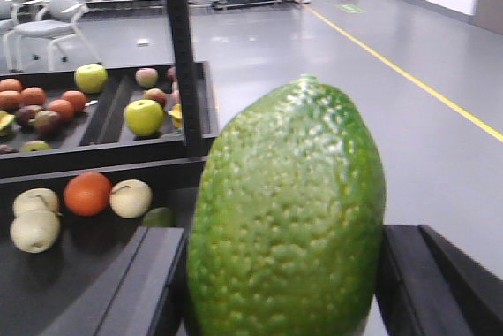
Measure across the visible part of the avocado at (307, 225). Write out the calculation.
Actual size ≈ 4.7 cm
Endpoints: (194, 215), (381, 232)
Size in the image = sqrt((381 - 194)^2 + (232 - 215)^2) = 188 px
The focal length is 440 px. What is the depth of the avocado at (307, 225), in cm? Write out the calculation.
Depth = focal length * actual size / size in the image = 440 * 4.7 / 188 = 11.0 cm
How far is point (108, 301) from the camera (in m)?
0.086
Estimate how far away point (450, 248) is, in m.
0.106
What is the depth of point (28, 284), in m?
0.779
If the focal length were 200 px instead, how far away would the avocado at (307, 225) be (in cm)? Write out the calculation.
Depth = focal length * actual size / size in the image = 200 * 4.7 / 188 = 5.0 cm
